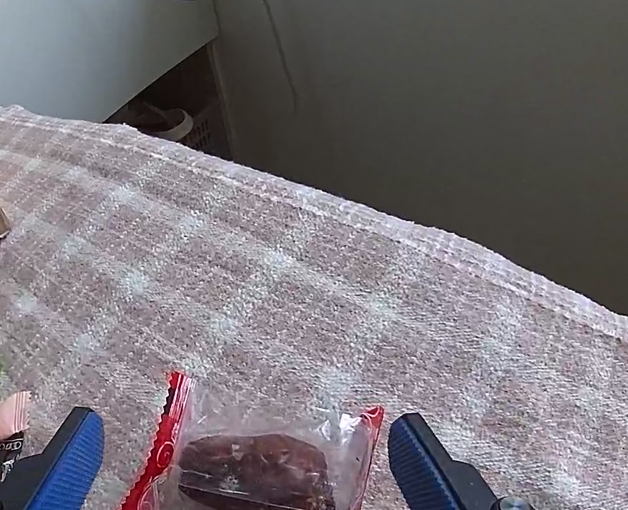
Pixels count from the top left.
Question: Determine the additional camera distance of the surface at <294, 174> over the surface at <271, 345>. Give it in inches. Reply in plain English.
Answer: That's about 25.3 inches.

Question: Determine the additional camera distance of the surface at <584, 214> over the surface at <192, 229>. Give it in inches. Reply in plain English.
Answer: That's about 12.8 inches.

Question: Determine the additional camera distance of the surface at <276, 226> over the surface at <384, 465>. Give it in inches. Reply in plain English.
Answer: That's about 2.7 inches.

